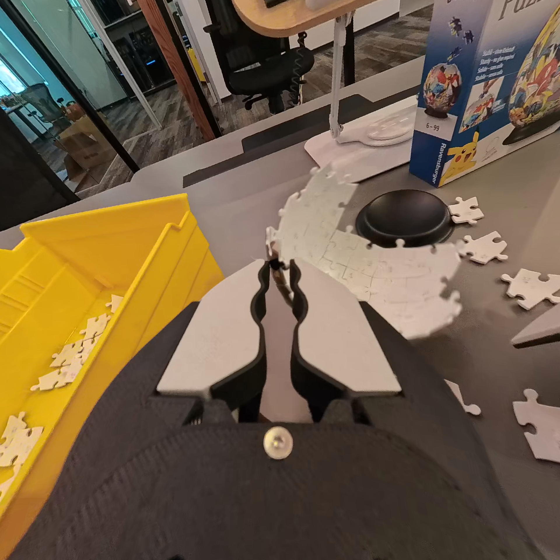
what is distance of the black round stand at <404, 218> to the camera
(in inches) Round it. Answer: 9 inches
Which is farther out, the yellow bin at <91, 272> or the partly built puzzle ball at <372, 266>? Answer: the yellow bin
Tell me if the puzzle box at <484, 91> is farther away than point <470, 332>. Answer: yes
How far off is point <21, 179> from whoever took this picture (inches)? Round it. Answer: 29 inches
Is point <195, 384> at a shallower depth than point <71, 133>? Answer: yes
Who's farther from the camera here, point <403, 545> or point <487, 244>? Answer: point <487, 244>
